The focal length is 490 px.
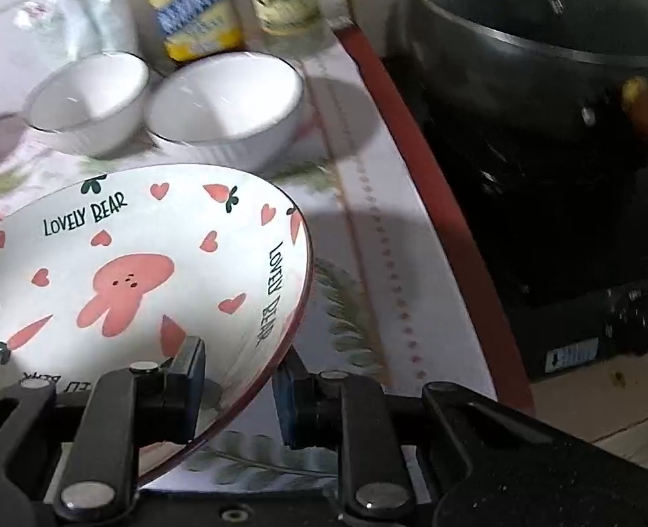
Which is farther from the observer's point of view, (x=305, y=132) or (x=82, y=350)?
(x=305, y=132)

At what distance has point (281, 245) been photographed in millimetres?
170

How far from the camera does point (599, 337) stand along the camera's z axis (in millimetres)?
347

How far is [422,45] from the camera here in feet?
1.160

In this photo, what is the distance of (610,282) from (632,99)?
0.158 metres

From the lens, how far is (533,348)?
0.349 meters

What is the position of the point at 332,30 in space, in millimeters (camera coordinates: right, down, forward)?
(16, -249, 496)

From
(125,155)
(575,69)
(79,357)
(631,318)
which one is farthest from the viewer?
(125,155)

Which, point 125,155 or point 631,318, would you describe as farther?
point 125,155

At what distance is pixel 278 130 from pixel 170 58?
0.793 ft

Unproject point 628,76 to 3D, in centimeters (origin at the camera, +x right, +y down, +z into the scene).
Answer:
(19.1, -10.7, 24.7)

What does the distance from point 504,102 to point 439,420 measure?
27.8 cm

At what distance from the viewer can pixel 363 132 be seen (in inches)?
15.34

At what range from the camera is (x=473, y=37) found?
0.950 ft

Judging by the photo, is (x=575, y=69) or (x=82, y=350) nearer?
(x=82, y=350)

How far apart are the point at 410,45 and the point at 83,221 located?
30.4cm

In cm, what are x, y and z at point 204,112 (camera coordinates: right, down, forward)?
(-9.7, -12.5, 38.9)

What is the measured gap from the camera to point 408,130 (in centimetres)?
38.2

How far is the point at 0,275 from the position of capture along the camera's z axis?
196mm

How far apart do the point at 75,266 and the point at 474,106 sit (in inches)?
10.97

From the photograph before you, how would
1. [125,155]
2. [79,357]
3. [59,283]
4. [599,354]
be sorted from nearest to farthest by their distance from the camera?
[79,357], [59,283], [599,354], [125,155]

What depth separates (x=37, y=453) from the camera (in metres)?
0.068

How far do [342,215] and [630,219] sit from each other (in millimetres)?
242
